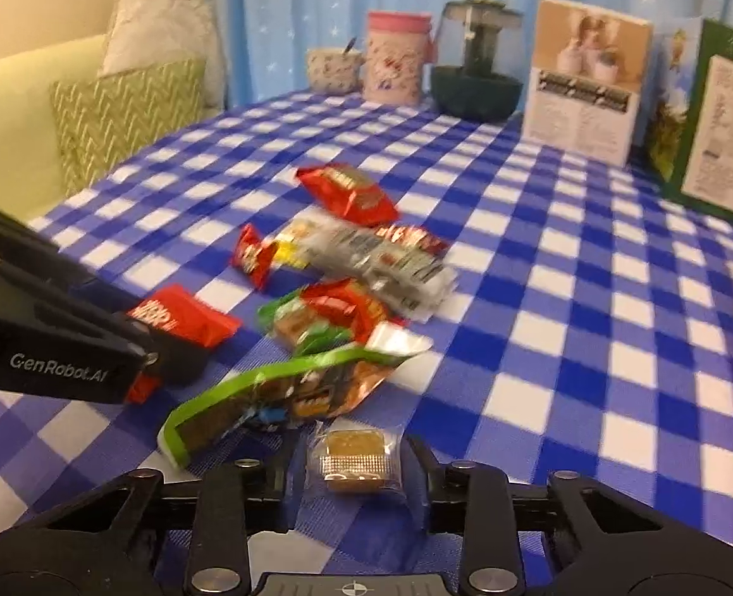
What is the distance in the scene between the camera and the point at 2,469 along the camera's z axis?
0.150 metres

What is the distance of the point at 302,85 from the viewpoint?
116.3 centimetres

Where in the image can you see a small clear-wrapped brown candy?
(358, 452)

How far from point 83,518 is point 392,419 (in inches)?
5.42

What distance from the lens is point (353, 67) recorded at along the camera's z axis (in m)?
0.646

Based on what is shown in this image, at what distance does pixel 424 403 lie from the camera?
7.78 inches

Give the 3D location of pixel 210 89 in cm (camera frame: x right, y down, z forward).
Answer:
(-44.3, -60.7, 122.6)

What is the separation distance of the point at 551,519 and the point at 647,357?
0.187 metres

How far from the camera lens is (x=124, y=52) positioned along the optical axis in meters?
0.993

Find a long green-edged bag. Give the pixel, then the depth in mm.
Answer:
(291, 386), 170 mm

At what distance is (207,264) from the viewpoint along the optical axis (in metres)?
0.279

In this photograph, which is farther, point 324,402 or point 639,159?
point 639,159

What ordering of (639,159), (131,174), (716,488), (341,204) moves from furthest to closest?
(639,159) > (131,174) > (341,204) > (716,488)

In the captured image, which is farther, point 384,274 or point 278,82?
point 278,82

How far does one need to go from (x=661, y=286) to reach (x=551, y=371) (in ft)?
0.457

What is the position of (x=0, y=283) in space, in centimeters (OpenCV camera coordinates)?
(-9.8, -0.6, 10.0)

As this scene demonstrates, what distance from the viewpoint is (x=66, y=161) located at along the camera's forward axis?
3.364ft

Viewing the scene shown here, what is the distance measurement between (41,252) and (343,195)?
0.657 ft

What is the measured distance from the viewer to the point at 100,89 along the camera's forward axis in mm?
949
